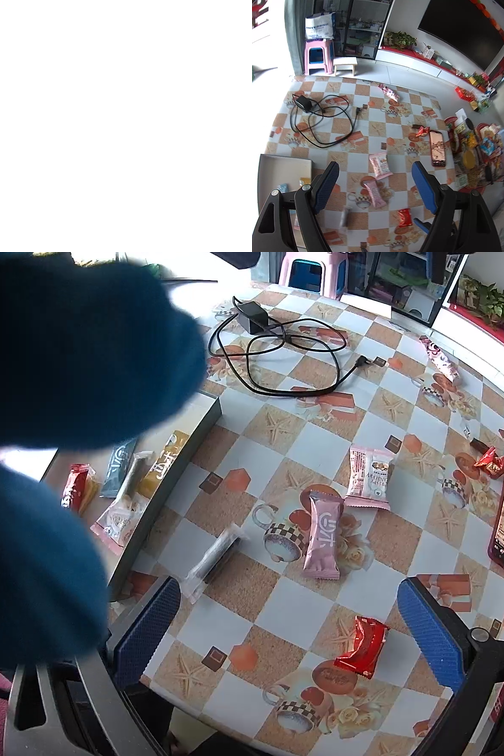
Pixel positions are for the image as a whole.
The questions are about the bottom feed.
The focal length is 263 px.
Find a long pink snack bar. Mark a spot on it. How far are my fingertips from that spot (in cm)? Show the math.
Where the fingertips would meet: at (290, 575), depth: about 12.9 cm
Long pink snack bar: at (323, 538), depth: about 25.3 cm
Ahead = object depth - fingertip depth = 25.3 - 12.9 = 12.4 cm
Right of the fingertips: about 3.2 cm
Down from the fingertips: about -0.2 cm
Straight-line distance = sqrt(ahead^2 + right^2 + down^2) = sqrt(12.4^2 + 3.2^2 + (-0.2)^2) = 12.8 cm
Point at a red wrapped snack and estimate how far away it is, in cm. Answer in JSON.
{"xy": [362, 646], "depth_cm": 20.6}
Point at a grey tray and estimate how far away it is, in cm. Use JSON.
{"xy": [183, 471], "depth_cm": 27.1}
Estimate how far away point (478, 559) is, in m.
0.255
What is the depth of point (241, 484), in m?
0.270
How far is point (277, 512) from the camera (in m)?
0.262
